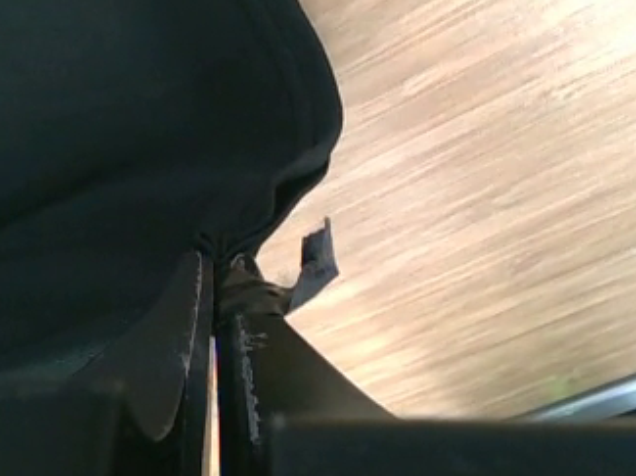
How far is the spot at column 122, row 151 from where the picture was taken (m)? Estimated at 0.233 m.
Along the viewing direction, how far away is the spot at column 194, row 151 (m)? About 0.232 m.
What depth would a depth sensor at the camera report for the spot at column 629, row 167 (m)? Looks like 0.233 m.
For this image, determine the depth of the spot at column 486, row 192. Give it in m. 0.238 m.
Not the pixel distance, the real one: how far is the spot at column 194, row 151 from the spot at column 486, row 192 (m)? Close to 0.089 m.
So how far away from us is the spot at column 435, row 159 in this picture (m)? About 0.234 m from the camera.
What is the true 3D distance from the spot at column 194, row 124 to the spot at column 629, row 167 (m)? Roughly 0.128 m.
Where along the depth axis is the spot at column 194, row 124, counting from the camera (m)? Its depth is about 0.228 m.
